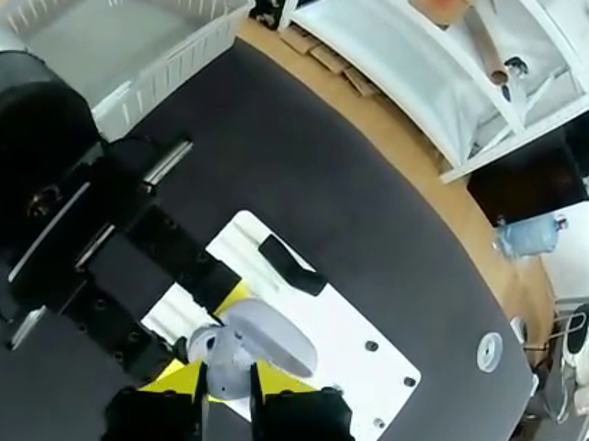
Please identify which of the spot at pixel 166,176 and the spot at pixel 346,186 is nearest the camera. That's the spot at pixel 166,176.
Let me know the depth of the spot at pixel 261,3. Its depth is about 50.3 inches.
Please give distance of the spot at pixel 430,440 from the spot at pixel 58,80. About 20.0 inches apart.
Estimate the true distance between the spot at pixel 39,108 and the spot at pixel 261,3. ~65.1 inches
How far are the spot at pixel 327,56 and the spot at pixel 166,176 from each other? Close to 54.6 inches.
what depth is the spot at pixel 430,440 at Close to 12.4 inches.
